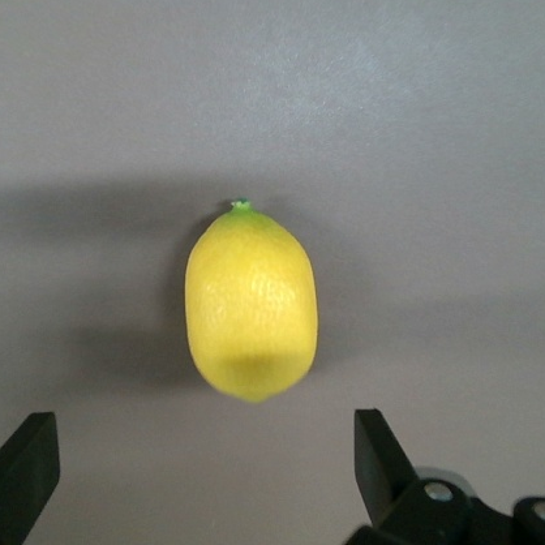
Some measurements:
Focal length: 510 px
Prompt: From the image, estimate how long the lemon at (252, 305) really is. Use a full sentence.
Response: Tip to tip, the lemon at (252, 305) measures about 8.9 centimetres.

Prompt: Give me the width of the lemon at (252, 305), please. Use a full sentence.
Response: To fit around the lemon at (252, 305), the fingers should spread 5.9 centimetres.

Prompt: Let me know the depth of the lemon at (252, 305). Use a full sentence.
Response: The lemon at (252, 305) appears at a camera distance of 21.0 centimetres.

